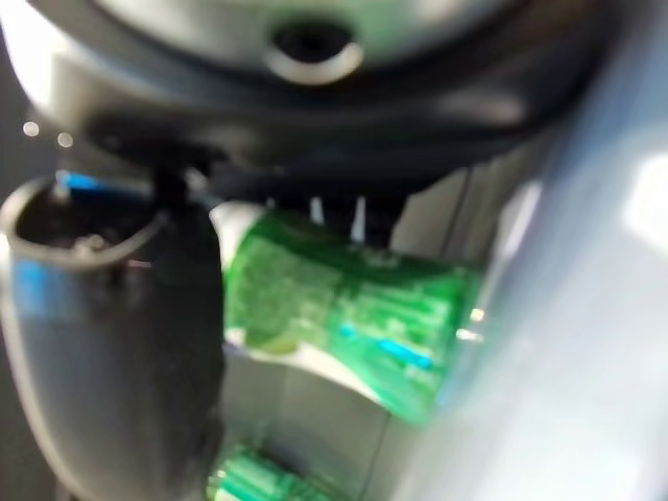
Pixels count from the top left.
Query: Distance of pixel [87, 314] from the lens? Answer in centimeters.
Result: About 5.8 cm.
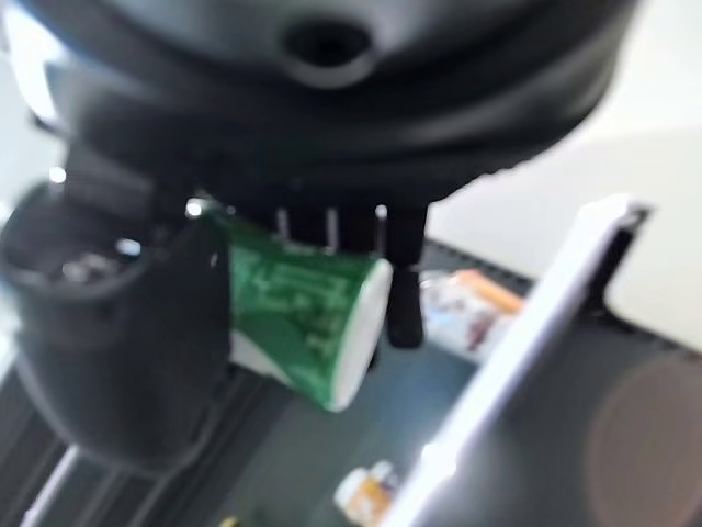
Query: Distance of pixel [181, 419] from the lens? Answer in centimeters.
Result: About 7.4 cm.
